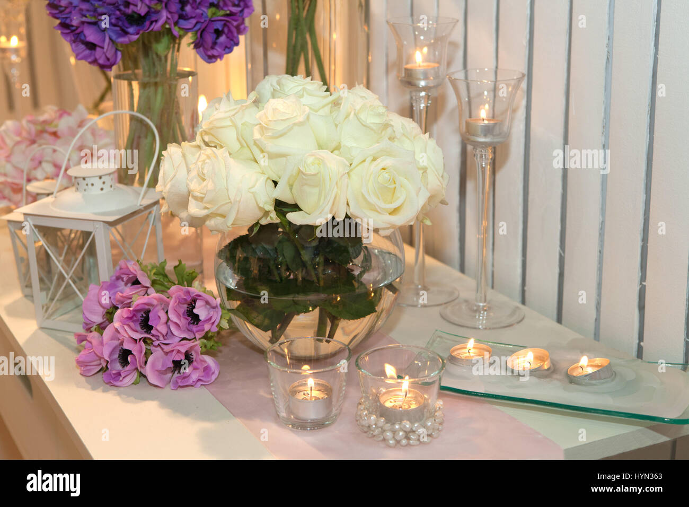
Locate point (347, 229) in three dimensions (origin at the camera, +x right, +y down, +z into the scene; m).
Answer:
(0.00, -0.02, 0.73)

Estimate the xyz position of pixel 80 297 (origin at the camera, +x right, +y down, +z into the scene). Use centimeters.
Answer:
(-34, 6, 95)

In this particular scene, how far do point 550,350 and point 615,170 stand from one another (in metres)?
0.22

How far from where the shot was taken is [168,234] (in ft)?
3.52

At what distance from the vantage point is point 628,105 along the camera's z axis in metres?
0.81

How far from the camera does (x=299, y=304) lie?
75 centimetres

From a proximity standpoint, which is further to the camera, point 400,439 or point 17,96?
point 17,96

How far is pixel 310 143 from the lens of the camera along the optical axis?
0.70m

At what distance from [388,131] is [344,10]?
1.47 ft

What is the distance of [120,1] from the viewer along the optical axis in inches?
35.7

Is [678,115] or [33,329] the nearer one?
[678,115]

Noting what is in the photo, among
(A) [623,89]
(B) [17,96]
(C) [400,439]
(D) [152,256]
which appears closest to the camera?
(C) [400,439]

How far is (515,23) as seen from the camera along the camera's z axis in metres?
0.95

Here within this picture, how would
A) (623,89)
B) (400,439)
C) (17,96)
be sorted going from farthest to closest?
(17,96), (623,89), (400,439)

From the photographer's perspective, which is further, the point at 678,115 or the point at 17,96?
the point at 17,96

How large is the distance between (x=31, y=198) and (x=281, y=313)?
671mm

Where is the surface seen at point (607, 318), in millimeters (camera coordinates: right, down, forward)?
(318, 79, 898)

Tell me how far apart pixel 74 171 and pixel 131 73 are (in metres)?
0.17

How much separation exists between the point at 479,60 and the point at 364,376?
532 millimetres

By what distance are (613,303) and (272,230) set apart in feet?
1.40

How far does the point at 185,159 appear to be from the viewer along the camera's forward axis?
74cm

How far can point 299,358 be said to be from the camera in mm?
741

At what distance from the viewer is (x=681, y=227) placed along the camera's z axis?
2.57 feet
